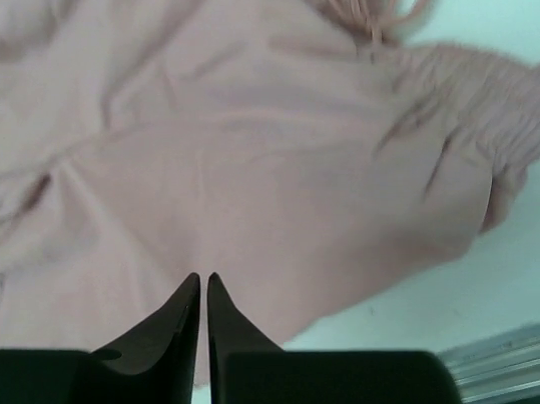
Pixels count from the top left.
How far apart are the fingertips and the fabric seen at <113, 142> (inches)? No need to be exact. Just the number.

8

How far apart are the fingertips and the thin drawstring seen at <374, 22> (inches)? No need to be exact. Just the number.

7

